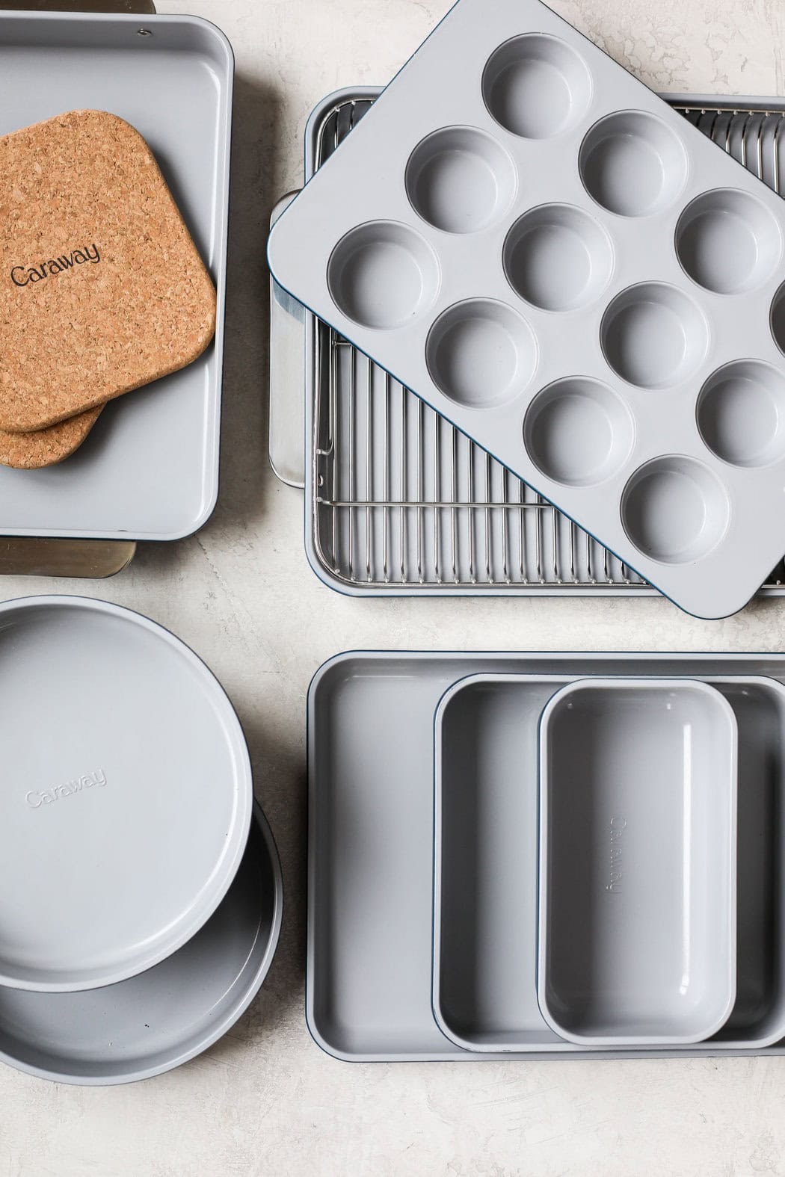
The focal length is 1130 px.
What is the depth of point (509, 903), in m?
0.748
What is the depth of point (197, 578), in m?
0.763
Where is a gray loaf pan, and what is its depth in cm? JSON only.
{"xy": [635, 862], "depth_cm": 75.3}
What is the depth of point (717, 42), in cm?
79.0
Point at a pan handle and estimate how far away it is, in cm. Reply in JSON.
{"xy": [287, 378], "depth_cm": 75.4}
